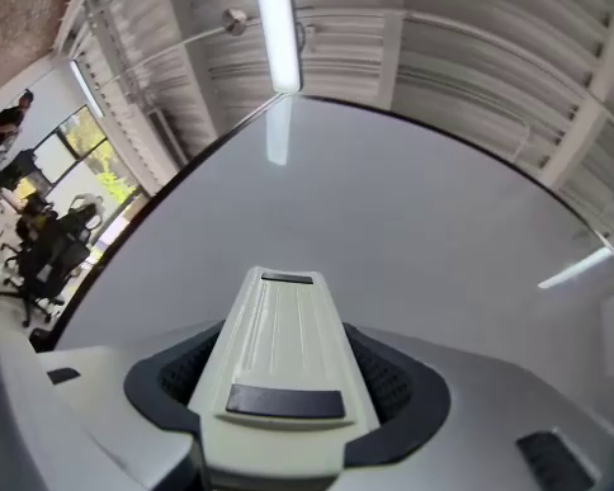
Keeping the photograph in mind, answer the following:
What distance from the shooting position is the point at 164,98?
1.67 m

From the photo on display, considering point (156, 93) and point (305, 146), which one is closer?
point (305, 146)

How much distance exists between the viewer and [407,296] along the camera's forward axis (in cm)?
12.4

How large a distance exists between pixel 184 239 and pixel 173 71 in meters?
2.66

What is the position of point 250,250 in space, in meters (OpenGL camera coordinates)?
(-0.040, -0.004, -0.132)

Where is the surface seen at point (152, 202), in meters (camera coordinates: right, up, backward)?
(-0.173, 0.045, -0.171)

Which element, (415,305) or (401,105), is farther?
(401,105)

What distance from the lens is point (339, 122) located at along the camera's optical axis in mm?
214

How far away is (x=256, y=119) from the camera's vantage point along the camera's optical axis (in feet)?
0.86

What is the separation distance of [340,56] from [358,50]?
0.446 ft

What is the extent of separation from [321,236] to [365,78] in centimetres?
155.2

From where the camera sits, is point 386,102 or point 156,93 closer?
point 386,102

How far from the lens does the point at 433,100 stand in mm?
1005

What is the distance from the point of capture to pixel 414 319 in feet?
0.40

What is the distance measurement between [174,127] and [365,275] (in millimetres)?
3315

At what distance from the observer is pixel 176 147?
7.438 ft

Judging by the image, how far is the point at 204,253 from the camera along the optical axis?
0.15 metres

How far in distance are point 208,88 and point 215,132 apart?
20.09 inches

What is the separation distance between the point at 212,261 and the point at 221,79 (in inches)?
86.00

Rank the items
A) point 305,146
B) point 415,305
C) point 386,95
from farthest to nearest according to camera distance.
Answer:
point 386,95
point 305,146
point 415,305

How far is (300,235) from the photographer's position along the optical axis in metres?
0.14

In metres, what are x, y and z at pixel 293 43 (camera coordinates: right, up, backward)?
(-0.039, 1.095, -0.711)

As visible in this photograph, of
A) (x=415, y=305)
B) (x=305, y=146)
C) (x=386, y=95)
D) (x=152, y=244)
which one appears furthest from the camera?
(x=386, y=95)
